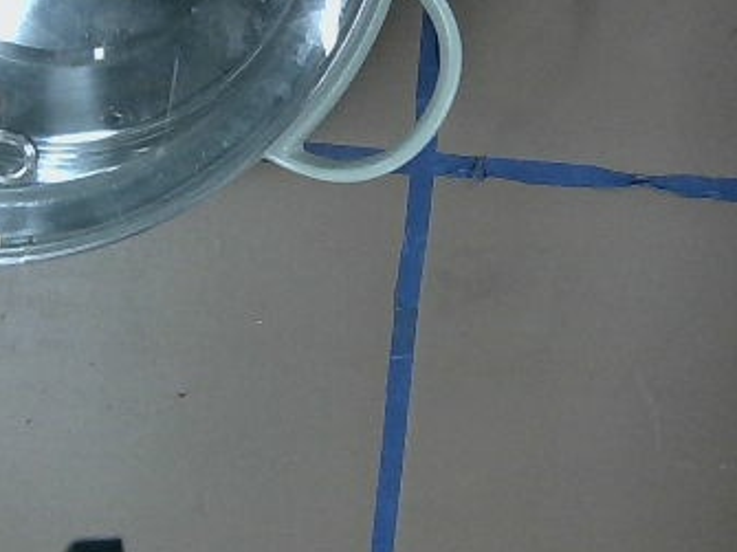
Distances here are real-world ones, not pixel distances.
Tell me the distance between the spot at pixel column 166, row 20 and the spot at pixel column 405, row 359. Tell me briefly.
Answer: About 189 mm.
Between the spot at pixel column 632, row 212 and the spot at pixel column 157, row 357, what's the distance? Tell me briefly.
Answer: About 209 mm, straight-line.
What's the distance from my viewpoint to the spot at pixel column 166, row 20? Answer in a sentence.
Answer: The spot at pixel column 166, row 20 sits about 311 mm away.
If I'm looking through this camera, how far away is the spot at pixel column 166, row 392? Tell me briefly.
Answer: Close to 439 mm.
